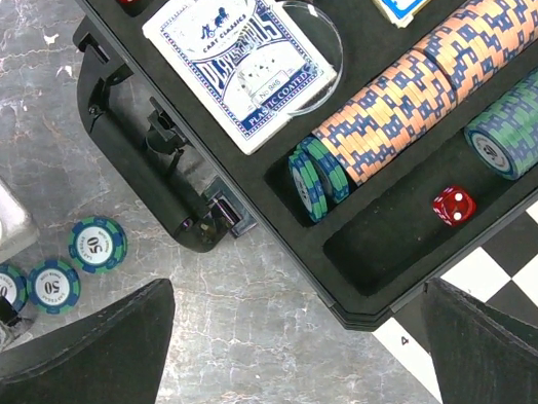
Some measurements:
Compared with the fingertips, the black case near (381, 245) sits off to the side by 5 centimetres right.
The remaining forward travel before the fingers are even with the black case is 9 centimetres.
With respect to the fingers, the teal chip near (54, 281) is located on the left.
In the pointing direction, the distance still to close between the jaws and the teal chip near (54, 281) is 9 centimetres.
